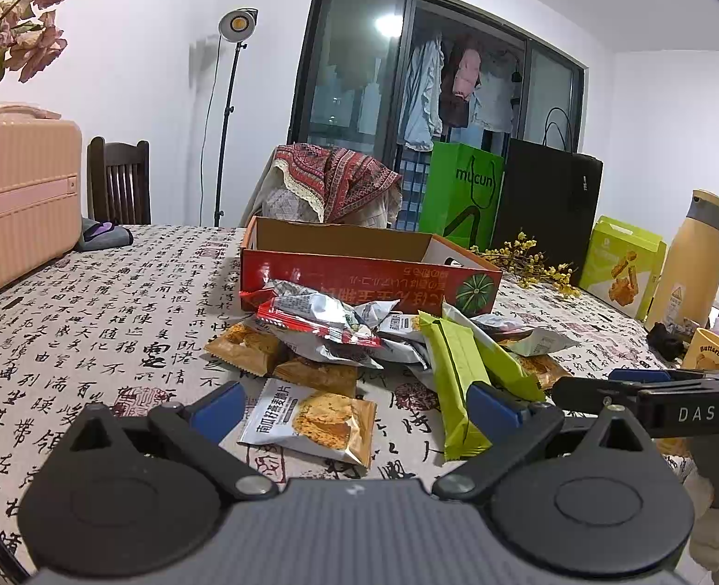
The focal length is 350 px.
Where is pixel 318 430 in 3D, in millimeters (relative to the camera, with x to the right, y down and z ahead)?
(-25, 84, 200)

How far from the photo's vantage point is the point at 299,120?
1924mm

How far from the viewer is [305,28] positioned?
1652 millimetres

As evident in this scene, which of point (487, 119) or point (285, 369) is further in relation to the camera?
point (487, 119)

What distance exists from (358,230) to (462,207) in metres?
0.30

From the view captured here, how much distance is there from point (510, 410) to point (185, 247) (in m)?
0.61

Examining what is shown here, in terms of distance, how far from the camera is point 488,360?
29.6 centimetres

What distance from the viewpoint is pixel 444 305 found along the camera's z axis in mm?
365

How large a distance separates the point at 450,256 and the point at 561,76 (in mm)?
2898

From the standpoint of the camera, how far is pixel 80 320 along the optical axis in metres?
0.28

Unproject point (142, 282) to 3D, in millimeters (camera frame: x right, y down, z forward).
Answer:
(-289, -15, 399)

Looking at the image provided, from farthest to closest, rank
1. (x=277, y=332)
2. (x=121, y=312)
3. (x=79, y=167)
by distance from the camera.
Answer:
(x=79, y=167) → (x=121, y=312) → (x=277, y=332)

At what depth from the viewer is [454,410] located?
219 mm

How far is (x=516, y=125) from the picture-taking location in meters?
2.80

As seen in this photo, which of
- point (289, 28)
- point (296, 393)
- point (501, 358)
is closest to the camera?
point (296, 393)

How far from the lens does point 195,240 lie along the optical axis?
63.5cm

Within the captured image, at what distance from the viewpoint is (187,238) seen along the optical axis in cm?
63.3

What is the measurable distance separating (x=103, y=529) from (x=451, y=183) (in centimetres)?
78.6

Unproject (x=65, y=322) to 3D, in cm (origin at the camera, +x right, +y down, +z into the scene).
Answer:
(-30.7, 3.0, 26.6)

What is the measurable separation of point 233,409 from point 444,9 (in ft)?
9.36

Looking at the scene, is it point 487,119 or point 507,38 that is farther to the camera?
point 487,119

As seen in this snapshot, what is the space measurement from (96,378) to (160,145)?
143.7 cm

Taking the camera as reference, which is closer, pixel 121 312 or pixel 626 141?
pixel 121 312
